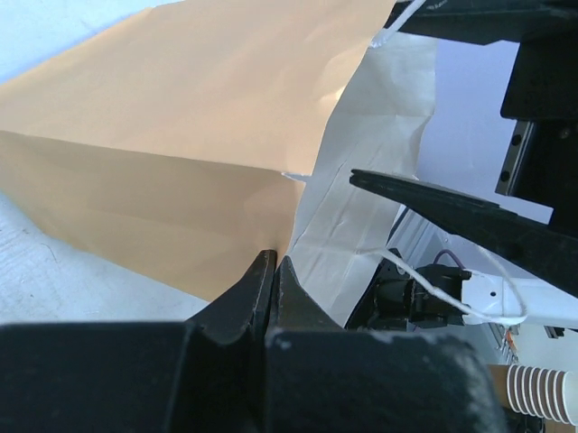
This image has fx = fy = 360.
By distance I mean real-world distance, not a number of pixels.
The Euclidean distance from the spot at (547,319) to the spot at (499,63) measures 396 mm.
The Euclidean distance from the spot at (443,145) to the spot at (497,161) measures 99 mm.
The Euclidean distance from the spot at (456,45) to the spot at (214,290) measures 596 mm.
In camera coordinates, the spot at (483,146) has a depth of 650 mm.
